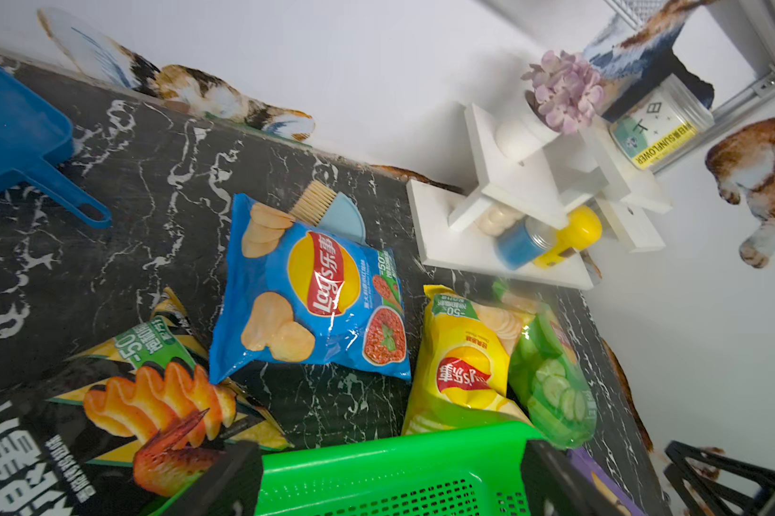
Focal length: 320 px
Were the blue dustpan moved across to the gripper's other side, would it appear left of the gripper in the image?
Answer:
No.
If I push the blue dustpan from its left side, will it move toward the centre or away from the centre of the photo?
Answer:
Toward the centre.
